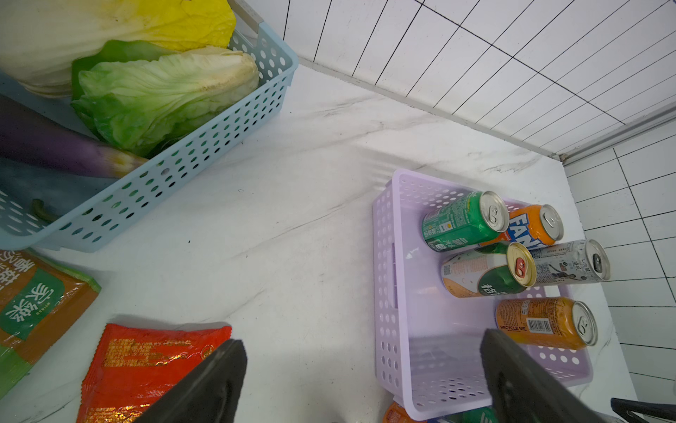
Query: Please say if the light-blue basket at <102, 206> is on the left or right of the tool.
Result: left
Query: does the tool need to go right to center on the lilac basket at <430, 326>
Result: yes
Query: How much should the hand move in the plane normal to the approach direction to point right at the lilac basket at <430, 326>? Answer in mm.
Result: right: 121 / down: 214
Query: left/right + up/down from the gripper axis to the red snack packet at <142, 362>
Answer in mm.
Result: left: 179 / down: 112
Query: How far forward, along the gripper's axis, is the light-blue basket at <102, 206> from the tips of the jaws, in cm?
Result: 10.6
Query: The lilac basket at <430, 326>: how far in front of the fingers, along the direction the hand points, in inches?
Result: 7.1
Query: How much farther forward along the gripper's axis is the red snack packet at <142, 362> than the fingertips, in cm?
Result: 6.5
